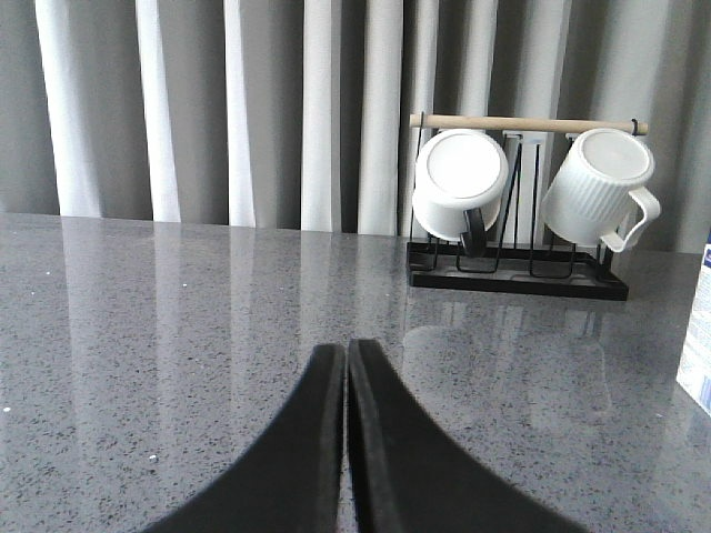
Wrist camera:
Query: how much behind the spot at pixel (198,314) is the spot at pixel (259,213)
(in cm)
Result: 30.0
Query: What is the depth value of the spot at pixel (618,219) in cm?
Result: 54.5
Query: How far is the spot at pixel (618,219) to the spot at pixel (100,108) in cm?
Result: 69.7
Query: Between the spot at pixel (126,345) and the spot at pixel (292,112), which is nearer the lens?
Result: spot at pixel (126,345)
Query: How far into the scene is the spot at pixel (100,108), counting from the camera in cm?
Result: 79.3
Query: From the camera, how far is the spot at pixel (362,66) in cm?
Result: 75.8
